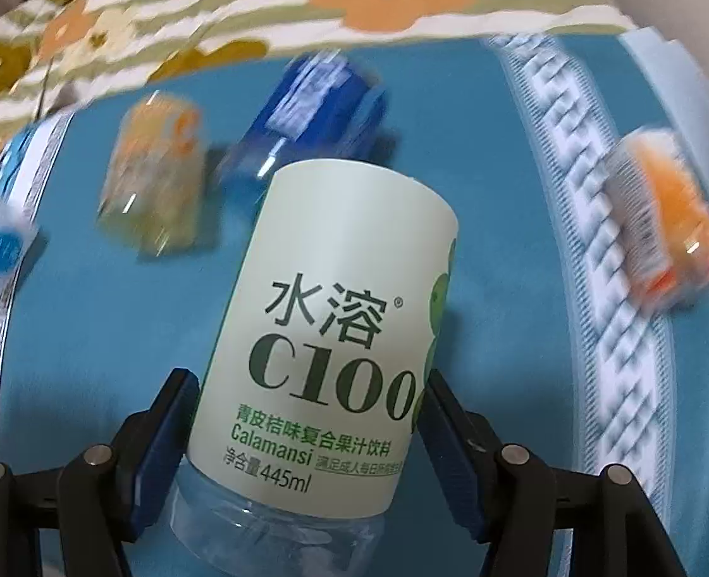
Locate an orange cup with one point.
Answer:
[669, 226]

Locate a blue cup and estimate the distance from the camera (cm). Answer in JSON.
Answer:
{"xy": [308, 125], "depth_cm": 16.1}

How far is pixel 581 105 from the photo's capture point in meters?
0.222

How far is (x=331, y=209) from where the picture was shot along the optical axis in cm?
8.8

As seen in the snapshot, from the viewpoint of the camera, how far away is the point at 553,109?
22.3cm

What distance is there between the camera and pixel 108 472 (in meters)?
0.060

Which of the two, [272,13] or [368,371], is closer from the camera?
[368,371]

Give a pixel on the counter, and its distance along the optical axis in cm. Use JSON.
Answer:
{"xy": [492, 340], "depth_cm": 18.5}

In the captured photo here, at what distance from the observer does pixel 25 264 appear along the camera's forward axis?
23.3 cm

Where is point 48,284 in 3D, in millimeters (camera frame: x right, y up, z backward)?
(-226, 2, -224)

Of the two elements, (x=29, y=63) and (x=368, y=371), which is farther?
(x=29, y=63)

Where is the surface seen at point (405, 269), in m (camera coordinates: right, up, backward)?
(0.012, 0.004, -0.089)

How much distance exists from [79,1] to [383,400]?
1337mm

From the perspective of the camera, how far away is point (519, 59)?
239 mm

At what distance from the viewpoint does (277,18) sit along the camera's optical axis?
21.70 inches

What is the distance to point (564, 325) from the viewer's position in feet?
0.597

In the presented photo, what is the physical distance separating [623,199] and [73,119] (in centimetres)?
44.9

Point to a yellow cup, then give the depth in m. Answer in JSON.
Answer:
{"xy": [154, 175], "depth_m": 0.176}

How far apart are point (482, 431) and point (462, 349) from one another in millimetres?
101

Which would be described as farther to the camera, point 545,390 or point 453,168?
point 453,168

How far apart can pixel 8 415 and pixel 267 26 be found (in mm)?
668
